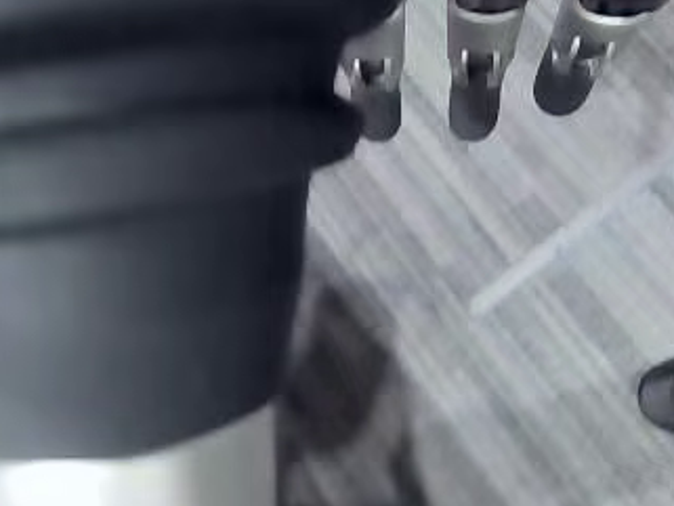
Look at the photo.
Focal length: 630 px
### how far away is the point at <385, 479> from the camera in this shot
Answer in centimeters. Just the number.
64.3

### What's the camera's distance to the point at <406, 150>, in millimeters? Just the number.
644

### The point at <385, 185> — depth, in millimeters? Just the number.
653

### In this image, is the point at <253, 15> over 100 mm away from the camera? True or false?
False

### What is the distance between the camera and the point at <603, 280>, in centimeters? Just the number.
56.1

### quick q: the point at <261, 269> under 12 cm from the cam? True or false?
True

